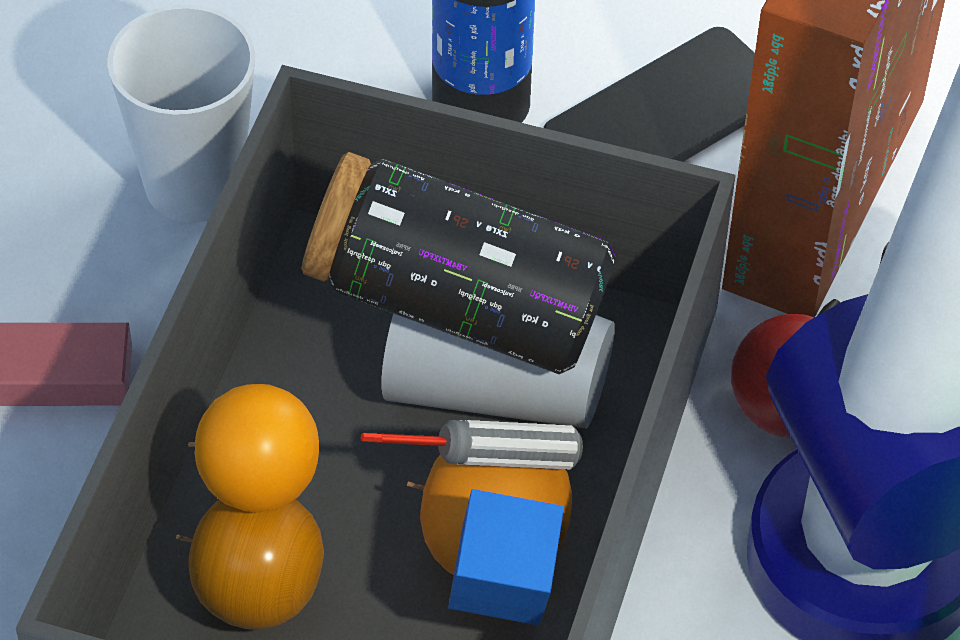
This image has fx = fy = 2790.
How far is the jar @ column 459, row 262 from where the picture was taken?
I'd estimate 1.42 m.
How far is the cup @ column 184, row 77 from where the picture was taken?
I'd estimate 1.63 m.
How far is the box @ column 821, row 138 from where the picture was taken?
I'd estimate 1.48 m.
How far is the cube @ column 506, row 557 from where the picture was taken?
I'd estimate 1.37 m.
